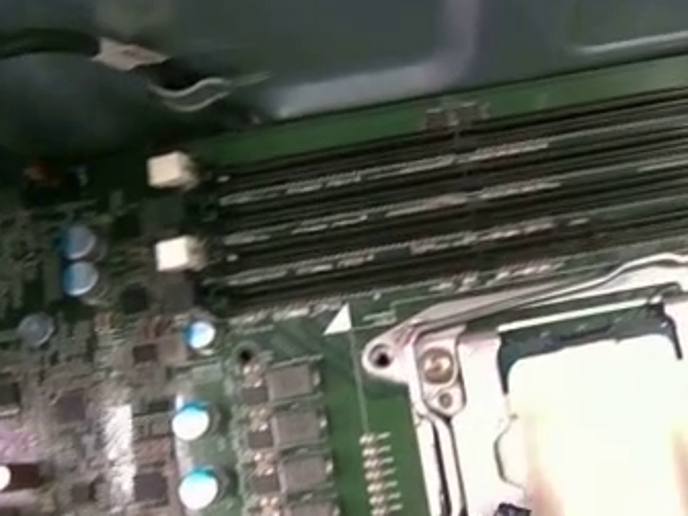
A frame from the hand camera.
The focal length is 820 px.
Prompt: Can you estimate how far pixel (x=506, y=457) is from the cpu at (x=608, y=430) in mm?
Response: 24 millimetres

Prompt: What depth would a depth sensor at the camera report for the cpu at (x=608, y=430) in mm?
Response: 179 millimetres

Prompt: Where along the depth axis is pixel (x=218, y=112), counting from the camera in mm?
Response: 206 millimetres

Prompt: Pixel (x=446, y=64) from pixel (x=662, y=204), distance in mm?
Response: 64 millimetres

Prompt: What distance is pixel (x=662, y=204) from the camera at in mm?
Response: 194 millimetres

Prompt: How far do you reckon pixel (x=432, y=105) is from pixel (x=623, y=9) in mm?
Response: 53 millimetres

